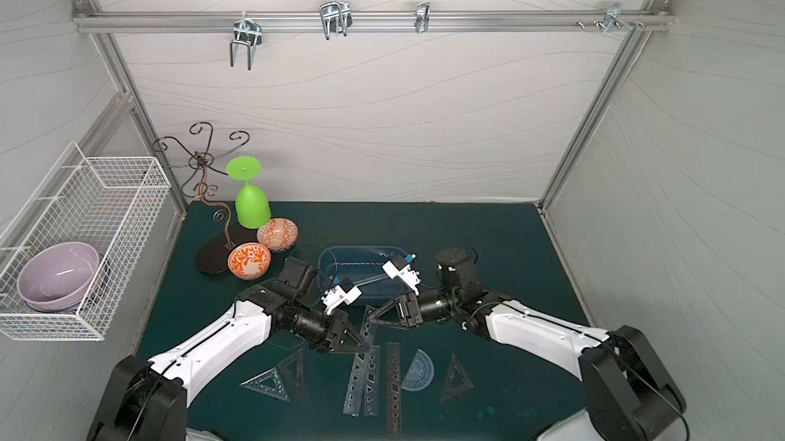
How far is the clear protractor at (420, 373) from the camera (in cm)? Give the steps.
Opposite edges: (411, 390), (429, 356)
Physical size ≈ 8.9 cm
Size in the image = √((429 − 411)² + (390 − 356)²) = 38 px
Focal length ≈ 380 px
Depth = focal length × physical size ÷ size in the image = 380 × 8.9 ÷ 38 = 89.0 cm
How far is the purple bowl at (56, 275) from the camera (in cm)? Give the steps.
Opposite edges: (38, 310), (73, 240)
Physical size ≈ 11.8 cm
Size in the image = √((73 − 38)² + (310 − 240)²) = 78 px
Depth = focal length × physical size ÷ size in the image = 380 × 11.8 ÷ 78 = 57.5 cm
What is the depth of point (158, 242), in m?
1.177
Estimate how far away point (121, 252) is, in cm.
64.9
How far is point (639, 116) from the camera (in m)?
0.887
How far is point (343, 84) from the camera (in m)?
0.958
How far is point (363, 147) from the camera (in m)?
1.122
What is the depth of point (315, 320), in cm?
70.1
